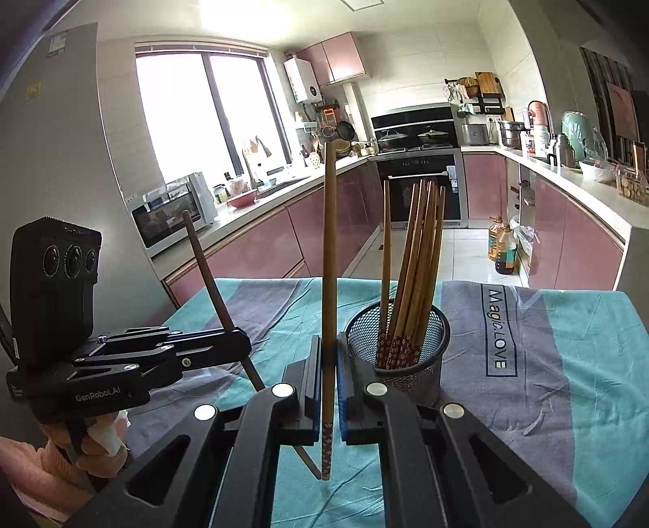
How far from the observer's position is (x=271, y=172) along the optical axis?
1882mm

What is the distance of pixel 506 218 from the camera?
1.598m

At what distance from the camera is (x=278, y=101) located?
1.908 m

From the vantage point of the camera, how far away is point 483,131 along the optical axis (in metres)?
1.574

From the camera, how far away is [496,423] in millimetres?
162

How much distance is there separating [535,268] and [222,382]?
1.415 metres

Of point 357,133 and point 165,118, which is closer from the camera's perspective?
point 165,118

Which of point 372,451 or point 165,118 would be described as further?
point 165,118

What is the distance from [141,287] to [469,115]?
2850 mm

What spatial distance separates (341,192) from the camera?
5.648ft

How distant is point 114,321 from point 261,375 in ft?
1.630

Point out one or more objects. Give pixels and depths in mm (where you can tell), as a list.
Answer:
- dark brown chopstick (206, 266)
- black mesh cup (427, 325)
- cloth-covered table (568, 366)
- lighter chopstick (329, 244): 111 mm

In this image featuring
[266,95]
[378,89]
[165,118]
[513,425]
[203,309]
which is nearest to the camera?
[513,425]

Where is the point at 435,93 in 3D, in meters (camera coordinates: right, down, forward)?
(1.117, -1.917, 1.828)

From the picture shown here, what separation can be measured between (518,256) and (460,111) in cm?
162.3

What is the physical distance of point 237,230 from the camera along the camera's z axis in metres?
0.932

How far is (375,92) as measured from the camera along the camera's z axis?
2098 mm

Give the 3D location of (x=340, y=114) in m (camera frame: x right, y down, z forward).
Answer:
(0.160, -1.871, 2.352)
